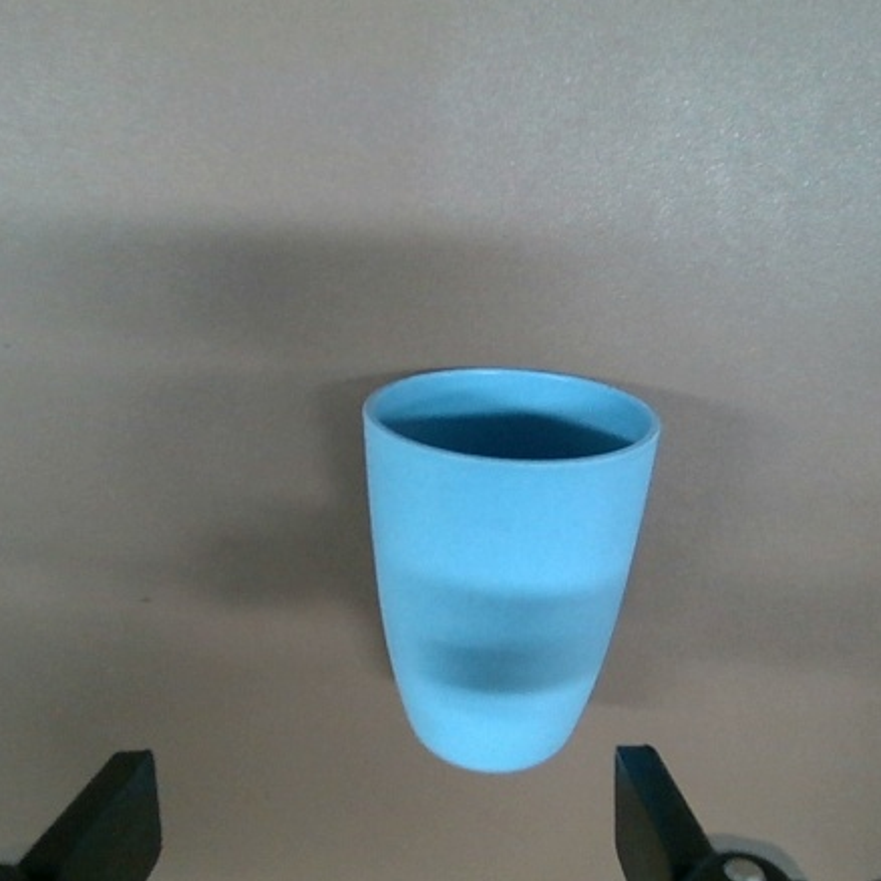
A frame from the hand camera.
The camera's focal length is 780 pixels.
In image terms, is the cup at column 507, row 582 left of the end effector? no
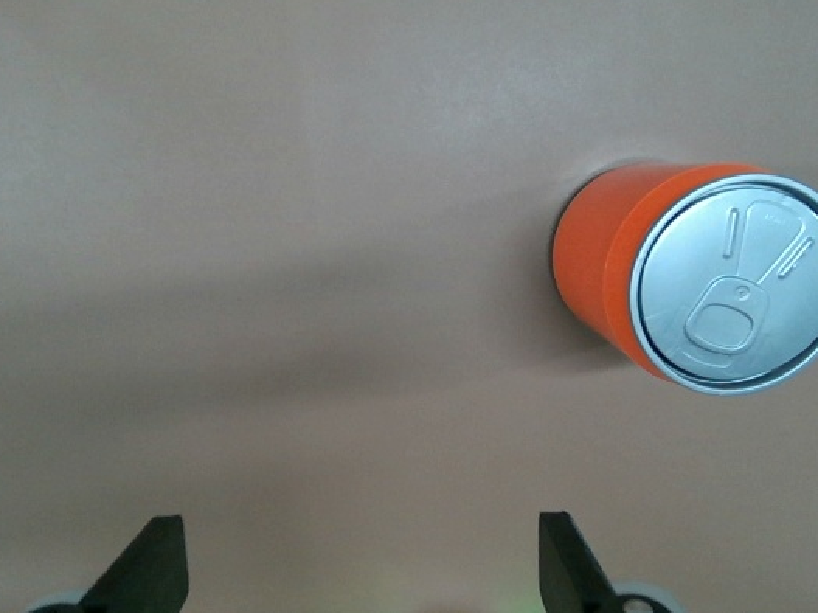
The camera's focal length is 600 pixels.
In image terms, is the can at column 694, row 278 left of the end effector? no
